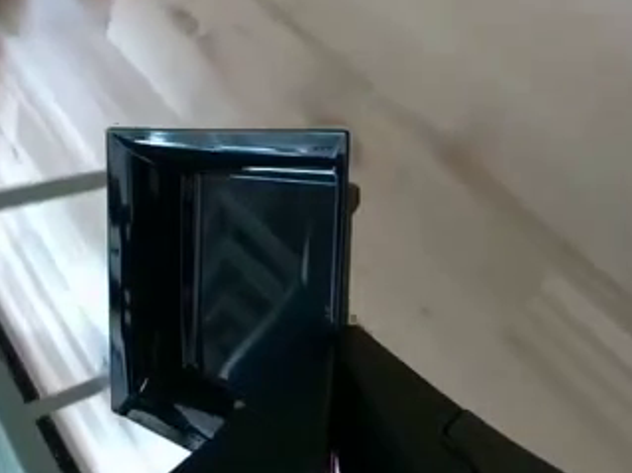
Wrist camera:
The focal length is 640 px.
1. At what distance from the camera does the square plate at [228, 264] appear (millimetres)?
129 millimetres
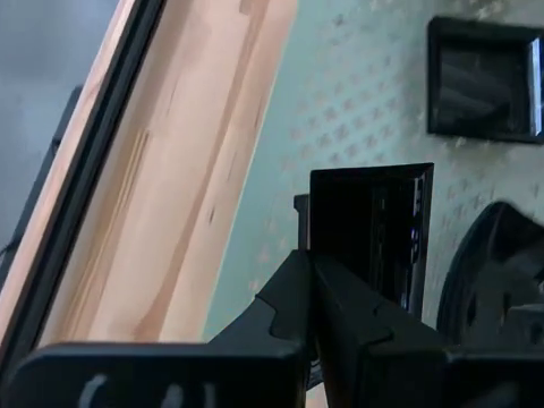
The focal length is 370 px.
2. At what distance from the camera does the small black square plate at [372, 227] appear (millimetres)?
114 millimetres
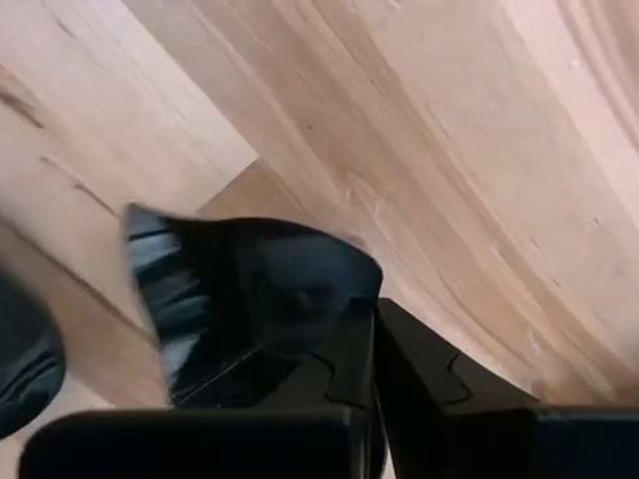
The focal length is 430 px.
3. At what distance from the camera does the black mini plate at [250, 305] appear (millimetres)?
154 millimetres
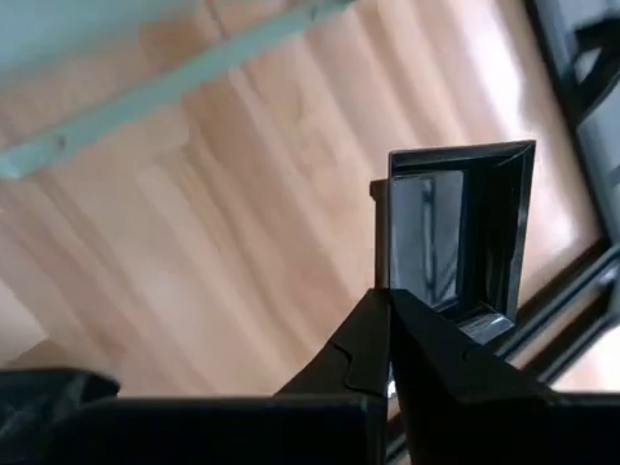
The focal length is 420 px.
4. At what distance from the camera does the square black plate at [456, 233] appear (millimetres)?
124 millimetres
